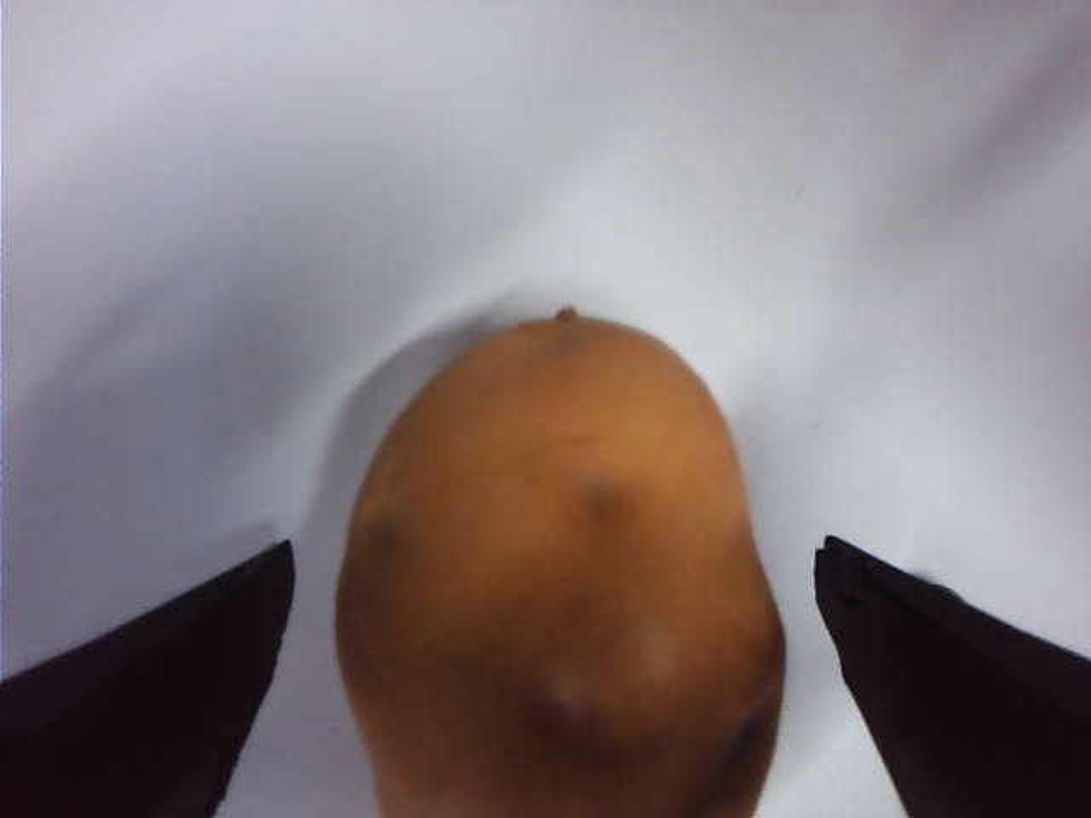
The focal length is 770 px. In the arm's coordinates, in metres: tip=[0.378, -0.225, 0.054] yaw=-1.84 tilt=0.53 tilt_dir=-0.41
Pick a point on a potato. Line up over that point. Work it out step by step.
Potato: at (563, 580)
Where the gripper would land: (558, 566)
Gap right in the picture ≈ -0.002 m
Gap up in the picture ≈ -0.001 m
Picture right, in the arm's axes = (cos(yaw), sin(yaw)) = (cos(-1.84), sin(-1.84)) = (-0.266, -0.964)
Picture up, in the arm's axes = (-sin(yaw), cos(yaw)) = (0.964, -0.266)
Move = gap right × picture right + gap up × picture up = -0.002 × (-0.266, -0.964) + (-0.001) × (0.964, -0.266) = (0.000, 0.002) m
Target = tip + move = (0.378, -0.225) + (0.000, 0.002) = (0.378, -0.223) m
Distance to move = √(0.000² + 0.002²) = 0.002 m
Lined up before moving (within 0.02 m)? 0.002 < 0.02, so yes
